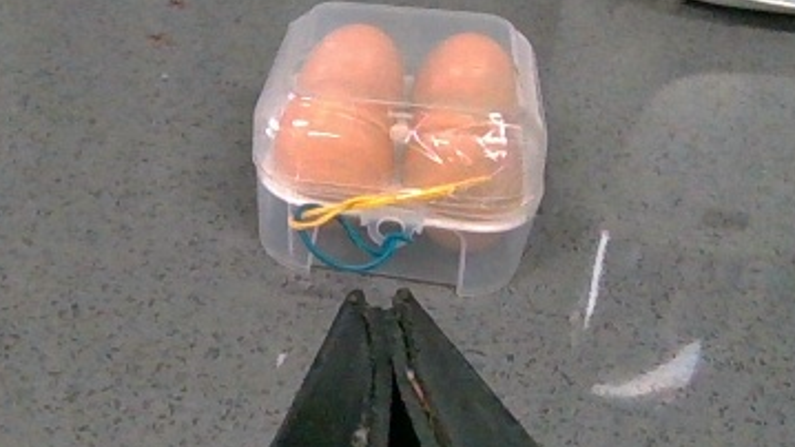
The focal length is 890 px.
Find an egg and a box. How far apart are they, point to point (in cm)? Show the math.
Egg: at (468, 74), depth ≈ 32.2 cm
Box: at (399, 118), depth ≈ 30.2 cm
Offset in the image plane ≈ 3.2 cm
Depth offset = 32.2 - 30.2 = 2.0 cm
Distance = √(offset in the image plane² + depth offset²) = √(3.2² + 2.0²) = 3.8 cm
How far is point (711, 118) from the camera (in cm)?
41.7
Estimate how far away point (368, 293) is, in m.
0.303
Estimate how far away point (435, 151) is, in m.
0.285
